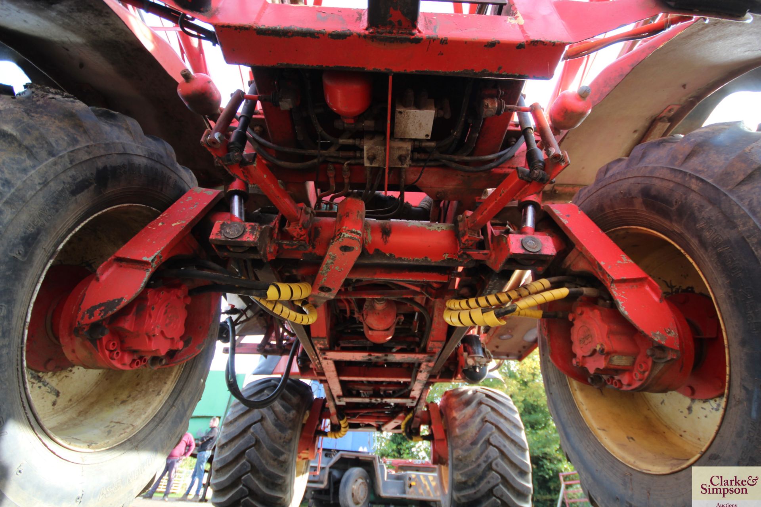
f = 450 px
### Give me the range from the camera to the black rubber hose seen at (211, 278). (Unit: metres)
approx. 1.28 m

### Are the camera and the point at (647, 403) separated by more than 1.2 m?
yep

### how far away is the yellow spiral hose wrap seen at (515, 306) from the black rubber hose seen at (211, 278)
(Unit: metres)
approx. 0.89 m

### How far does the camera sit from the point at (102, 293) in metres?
approx. 1.14 m

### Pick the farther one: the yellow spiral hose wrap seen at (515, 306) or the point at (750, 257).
the yellow spiral hose wrap seen at (515, 306)

